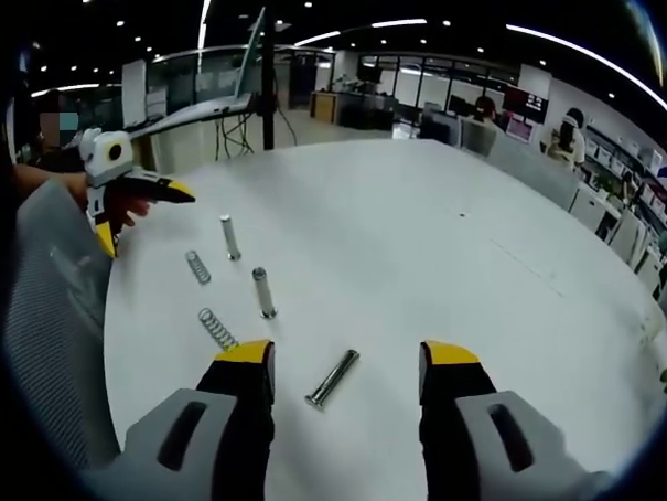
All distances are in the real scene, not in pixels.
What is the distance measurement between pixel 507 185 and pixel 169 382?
927mm

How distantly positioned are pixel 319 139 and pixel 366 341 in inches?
146.54

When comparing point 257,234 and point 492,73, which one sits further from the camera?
point 492,73

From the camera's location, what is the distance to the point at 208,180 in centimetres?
45.6

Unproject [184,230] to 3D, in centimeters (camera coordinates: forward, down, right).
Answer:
(31.1, -3.0, -23.3)

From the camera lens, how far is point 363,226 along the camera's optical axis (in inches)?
13.47

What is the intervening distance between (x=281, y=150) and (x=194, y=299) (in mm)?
539

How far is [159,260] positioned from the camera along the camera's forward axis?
0.839 feet

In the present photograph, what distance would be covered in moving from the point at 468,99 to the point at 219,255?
5.271 meters

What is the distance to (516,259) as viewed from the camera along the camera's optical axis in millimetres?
300

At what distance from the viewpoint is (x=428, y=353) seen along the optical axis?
8.9 centimetres

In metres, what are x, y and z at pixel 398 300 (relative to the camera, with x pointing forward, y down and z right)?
(0.237, 0.053, 0.069)

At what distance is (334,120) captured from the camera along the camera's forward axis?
441.2 cm

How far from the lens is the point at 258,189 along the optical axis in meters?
0.422

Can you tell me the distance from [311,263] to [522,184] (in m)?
0.885

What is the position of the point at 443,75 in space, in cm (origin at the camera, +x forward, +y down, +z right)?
(357.3, -377.6, 237.3)

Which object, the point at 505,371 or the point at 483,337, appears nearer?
the point at 505,371

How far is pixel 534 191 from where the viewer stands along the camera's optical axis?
0.626 m

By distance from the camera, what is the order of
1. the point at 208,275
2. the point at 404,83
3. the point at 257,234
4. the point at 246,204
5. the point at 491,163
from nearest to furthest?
1. the point at 208,275
2. the point at 257,234
3. the point at 246,204
4. the point at 491,163
5. the point at 404,83

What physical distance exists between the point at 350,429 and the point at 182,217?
385mm

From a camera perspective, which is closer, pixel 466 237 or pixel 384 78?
pixel 466 237

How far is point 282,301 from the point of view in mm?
228

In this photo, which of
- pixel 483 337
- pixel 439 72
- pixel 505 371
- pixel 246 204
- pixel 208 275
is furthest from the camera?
pixel 439 72
